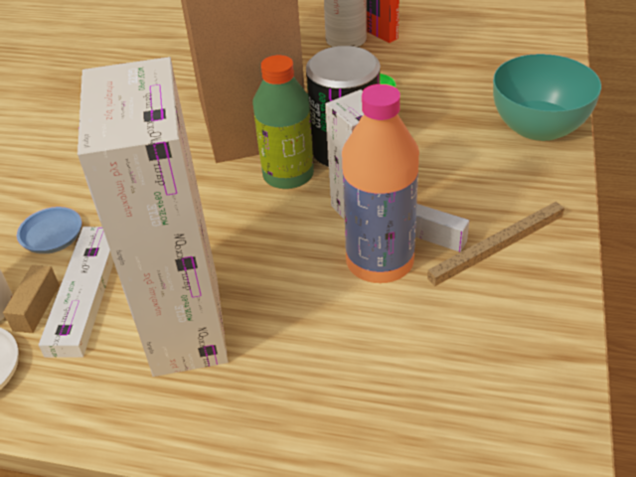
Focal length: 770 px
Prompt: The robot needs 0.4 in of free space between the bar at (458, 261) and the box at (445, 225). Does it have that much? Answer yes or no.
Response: No

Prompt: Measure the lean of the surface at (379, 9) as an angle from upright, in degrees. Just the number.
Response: 0

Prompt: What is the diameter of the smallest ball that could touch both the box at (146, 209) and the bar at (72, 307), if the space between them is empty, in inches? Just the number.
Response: 1.6

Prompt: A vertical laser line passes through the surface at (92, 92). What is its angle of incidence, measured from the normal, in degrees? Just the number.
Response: 0

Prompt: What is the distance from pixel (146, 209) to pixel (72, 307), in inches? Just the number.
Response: 8.1

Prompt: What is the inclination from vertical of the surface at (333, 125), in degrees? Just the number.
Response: 0

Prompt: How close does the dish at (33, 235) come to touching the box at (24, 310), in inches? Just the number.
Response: 1.4

